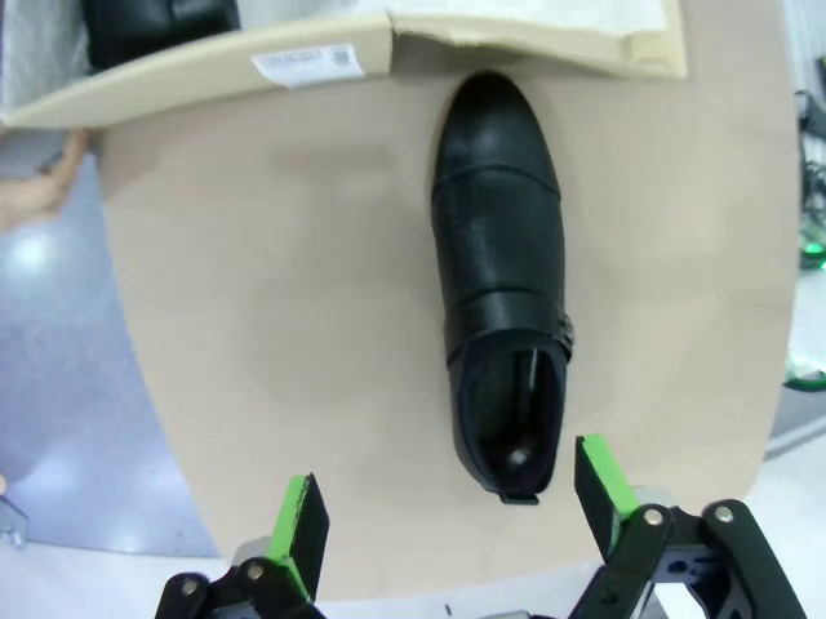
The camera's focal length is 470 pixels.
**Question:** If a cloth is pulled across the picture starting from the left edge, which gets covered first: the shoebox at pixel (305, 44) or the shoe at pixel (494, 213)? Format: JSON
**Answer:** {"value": "the shoebox"}

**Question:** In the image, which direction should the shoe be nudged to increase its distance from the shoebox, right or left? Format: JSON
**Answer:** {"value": "right"}

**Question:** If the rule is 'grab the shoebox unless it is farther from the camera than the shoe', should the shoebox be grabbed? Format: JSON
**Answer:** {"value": "yes"}

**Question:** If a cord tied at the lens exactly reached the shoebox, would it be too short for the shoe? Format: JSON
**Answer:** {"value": "yes"}

